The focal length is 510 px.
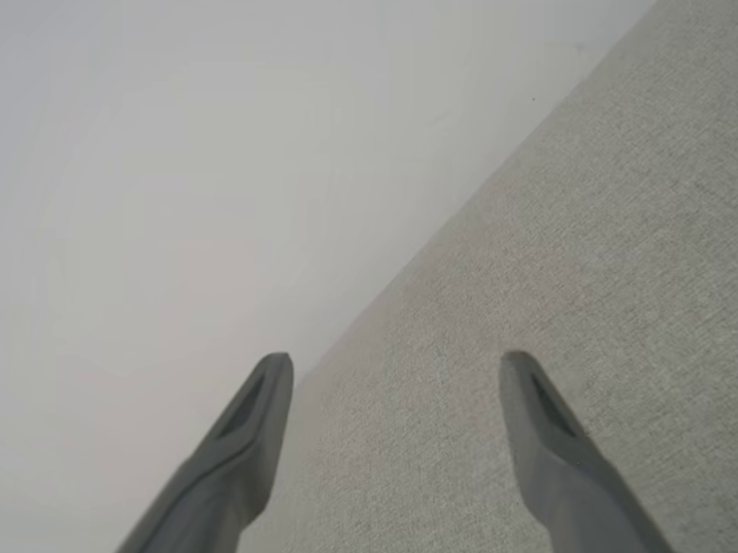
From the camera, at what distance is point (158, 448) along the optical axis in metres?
0.79

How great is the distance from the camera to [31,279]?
0.63 metres

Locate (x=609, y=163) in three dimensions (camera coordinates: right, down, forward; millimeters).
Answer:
(135, -64, 279)

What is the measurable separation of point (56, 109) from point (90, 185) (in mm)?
86

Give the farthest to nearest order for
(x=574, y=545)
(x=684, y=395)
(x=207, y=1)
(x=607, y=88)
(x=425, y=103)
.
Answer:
(x=425, y=103) > (x=207, y=1) > (x=607, y=88) > (x=684, y=395) > (x=574, y=545)

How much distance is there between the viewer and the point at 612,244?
0.787 feet

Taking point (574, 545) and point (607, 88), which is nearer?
point (574, 545)

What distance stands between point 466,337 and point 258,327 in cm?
44.8

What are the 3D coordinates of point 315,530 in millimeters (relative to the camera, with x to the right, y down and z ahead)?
(-34, 161, 320)

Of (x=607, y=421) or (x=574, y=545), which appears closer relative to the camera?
(x=574, y=545)

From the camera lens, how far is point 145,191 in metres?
0.58

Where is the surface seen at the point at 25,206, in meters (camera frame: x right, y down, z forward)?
(-0.393, -0.080, 0.583)

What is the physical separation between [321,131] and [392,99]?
85mm

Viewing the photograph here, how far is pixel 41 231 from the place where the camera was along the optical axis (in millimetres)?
600

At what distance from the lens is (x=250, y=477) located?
0.281 ft

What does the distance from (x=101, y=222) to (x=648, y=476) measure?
607mm

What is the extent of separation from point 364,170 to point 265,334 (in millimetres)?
265

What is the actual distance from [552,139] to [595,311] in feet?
0.57

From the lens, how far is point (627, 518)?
0.216ft

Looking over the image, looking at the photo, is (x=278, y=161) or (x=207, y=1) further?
(x=278, y=161)

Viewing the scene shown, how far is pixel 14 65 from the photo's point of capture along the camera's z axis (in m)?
0.51

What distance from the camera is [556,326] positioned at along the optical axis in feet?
0.79

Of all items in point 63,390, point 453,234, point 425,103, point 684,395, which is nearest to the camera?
point 684,395
